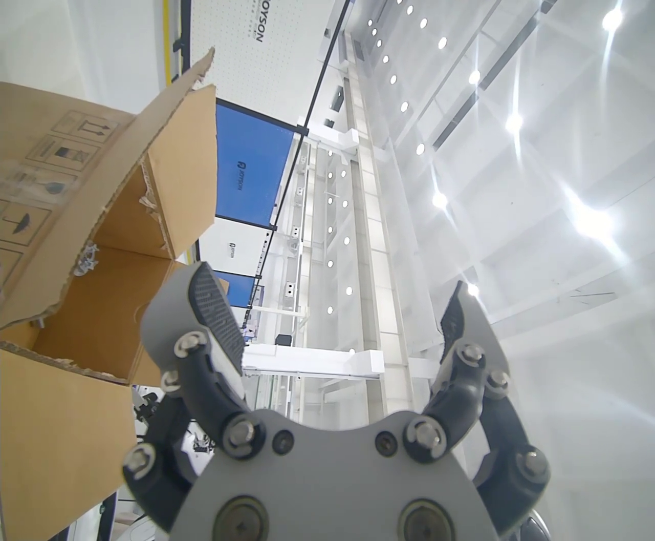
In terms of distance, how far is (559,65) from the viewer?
314.9cm

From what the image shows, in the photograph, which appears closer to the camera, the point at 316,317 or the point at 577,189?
the point at 577,189

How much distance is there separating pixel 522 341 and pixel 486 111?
13.035 ft

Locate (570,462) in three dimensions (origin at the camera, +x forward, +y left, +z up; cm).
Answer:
(273.0, -299.3, -243.8)

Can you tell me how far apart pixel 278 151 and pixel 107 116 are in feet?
8.182

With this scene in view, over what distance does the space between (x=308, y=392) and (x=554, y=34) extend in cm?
881.3

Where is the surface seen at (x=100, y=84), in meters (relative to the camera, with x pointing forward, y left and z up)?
(1.148, 1.212, 0.958)

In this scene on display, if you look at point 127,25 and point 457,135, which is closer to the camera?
point 127,25

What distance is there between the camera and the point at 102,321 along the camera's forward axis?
0.386 m

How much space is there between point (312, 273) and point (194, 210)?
7.118 metres

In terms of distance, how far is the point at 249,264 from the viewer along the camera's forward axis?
4.062 metres

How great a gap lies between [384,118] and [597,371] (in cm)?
708.4

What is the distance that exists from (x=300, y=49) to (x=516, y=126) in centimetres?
382.1

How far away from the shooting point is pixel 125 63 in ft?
4.246

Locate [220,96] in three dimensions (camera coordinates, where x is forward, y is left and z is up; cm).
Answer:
(205.3, 99.0, 150.9)

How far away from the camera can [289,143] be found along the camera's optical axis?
2384 mm

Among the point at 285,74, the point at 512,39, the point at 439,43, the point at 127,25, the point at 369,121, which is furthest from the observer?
the point at 369,121

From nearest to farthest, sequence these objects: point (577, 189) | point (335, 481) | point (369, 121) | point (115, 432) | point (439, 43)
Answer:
1. point (335, 481)
2. point (115, 432)
3. point (577, 189)
4. point (439, 43)
5. point (369, 121)

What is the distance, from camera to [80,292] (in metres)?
0.393

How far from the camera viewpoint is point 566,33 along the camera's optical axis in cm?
299.8

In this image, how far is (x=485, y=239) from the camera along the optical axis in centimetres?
418.6

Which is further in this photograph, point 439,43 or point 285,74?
point 439,43

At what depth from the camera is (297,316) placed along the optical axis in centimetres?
699.0
